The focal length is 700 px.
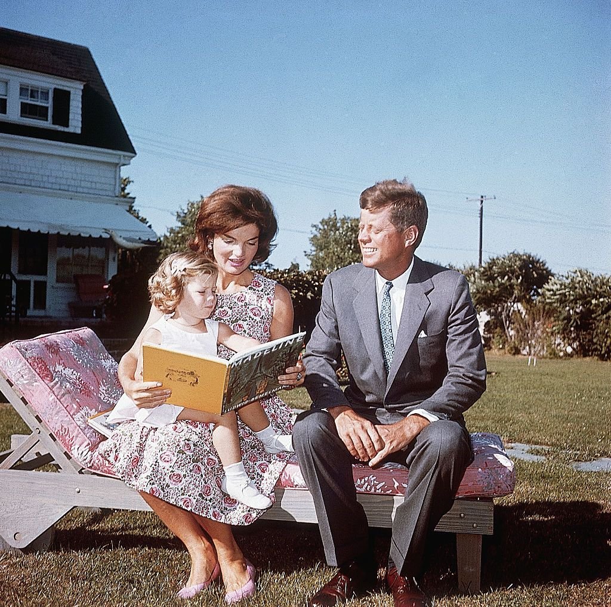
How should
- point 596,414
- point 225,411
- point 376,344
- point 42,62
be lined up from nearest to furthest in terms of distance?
point 225,411 < point 376,344 < point 596,414 < point 42,62

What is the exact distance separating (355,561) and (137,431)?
1.10 meters

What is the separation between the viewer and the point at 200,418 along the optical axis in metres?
3.02

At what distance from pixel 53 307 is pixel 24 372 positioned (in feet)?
46.1

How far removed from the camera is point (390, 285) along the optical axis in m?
3.35

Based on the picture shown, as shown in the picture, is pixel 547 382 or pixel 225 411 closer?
pixel 225 411

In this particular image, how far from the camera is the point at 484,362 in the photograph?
10.1 ft

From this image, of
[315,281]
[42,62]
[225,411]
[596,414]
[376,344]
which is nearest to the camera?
[225,411]

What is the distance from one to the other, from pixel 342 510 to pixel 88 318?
14518mm

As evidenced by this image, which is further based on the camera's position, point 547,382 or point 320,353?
point 547,382

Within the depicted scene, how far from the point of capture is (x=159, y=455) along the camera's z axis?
294 centimetres

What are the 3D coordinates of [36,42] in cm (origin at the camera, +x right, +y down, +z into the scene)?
(-657, -640, 1705)

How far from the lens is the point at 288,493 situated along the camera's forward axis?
3.03 m

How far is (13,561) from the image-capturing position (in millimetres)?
3227

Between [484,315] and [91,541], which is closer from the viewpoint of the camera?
[91,541]

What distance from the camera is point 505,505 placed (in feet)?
14.0

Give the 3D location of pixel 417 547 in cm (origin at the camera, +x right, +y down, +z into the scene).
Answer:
(45, 98, 279)

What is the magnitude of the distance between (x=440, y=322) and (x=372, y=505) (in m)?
0.87

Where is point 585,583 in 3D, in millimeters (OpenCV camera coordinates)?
(1249, 1249, 3107)

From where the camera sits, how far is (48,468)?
16.2 ft

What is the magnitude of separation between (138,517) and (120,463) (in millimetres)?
1179

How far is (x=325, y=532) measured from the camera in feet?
9.45

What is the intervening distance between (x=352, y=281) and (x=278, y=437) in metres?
0.84
